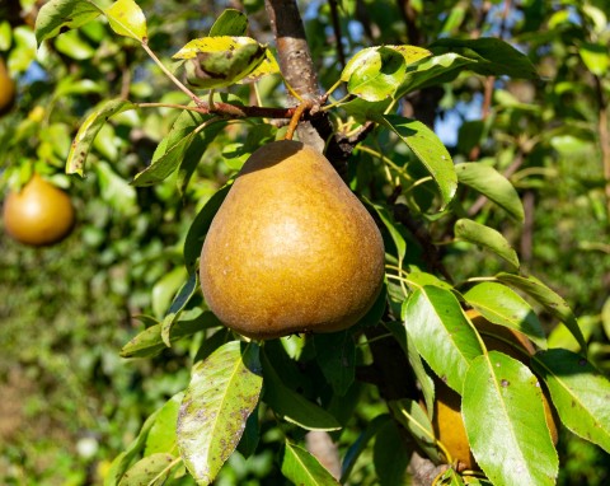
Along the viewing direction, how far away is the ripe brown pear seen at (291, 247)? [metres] Roughly 0.521m.
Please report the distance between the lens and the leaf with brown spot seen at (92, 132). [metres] The leaf with brown spot seen at (92, 132) sits about 0.565m away.
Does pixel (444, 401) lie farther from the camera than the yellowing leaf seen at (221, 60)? yes
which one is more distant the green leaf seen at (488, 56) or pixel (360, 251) The green leaf seen at (488, 56) lies farther out.
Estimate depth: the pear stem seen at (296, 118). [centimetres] Roughly 56.0cm.
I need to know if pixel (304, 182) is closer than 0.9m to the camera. yes
